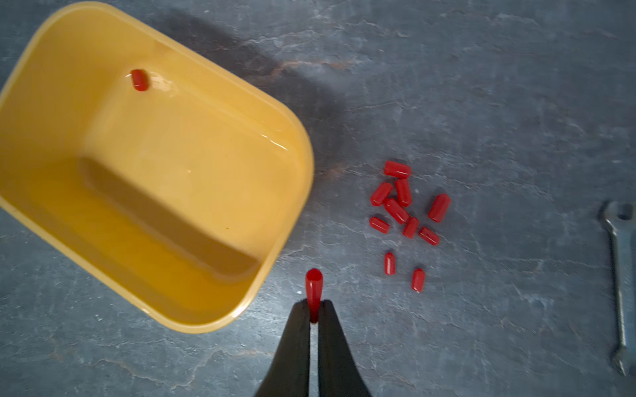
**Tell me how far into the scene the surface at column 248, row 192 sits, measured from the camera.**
Around 217 millimeters.

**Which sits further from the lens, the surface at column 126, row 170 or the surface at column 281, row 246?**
The surface at column 126, row 170 is farther.

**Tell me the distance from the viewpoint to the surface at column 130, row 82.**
That's 233 millimeters.

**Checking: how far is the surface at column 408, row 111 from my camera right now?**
The surface at column 408, row 111 sits about 214 millimeters away.

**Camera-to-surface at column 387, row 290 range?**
I'd estimate 206 millimeters.

